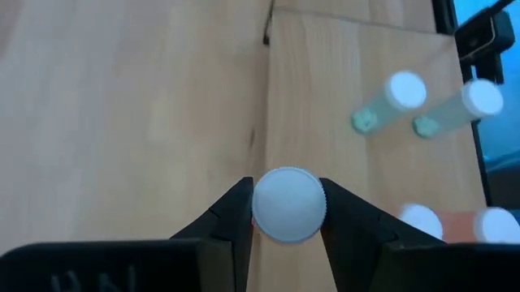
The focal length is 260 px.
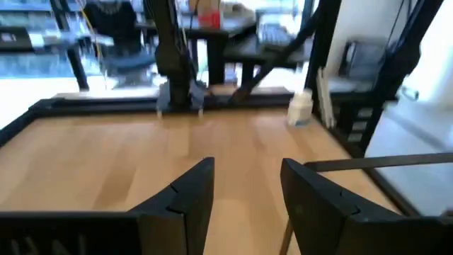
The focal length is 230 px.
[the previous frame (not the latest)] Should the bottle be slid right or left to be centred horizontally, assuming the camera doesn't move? left
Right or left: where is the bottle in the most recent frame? right
